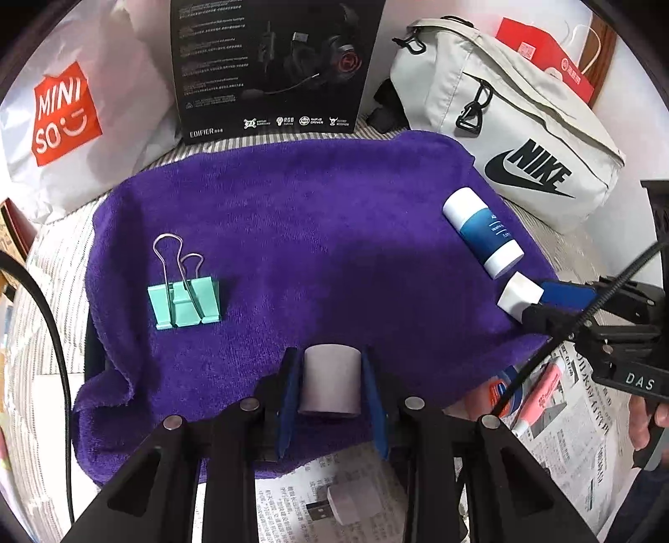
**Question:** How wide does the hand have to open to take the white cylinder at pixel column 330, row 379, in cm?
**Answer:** About 2.4 cm

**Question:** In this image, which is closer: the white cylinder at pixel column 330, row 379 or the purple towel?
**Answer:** The white cylinder

